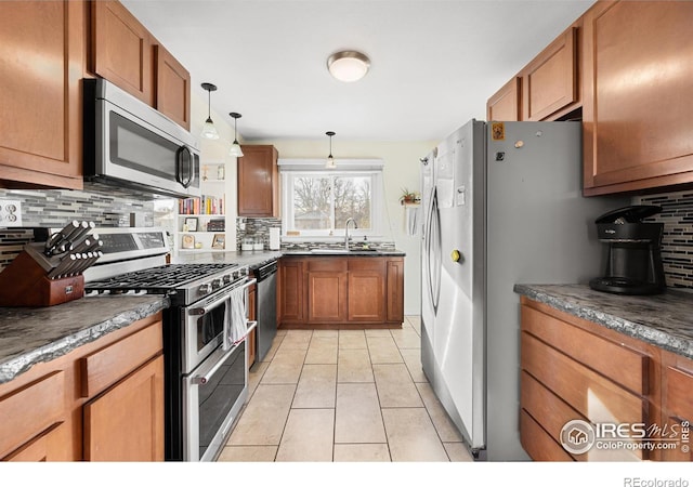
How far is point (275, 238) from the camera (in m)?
4.152
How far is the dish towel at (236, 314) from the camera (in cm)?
176.0
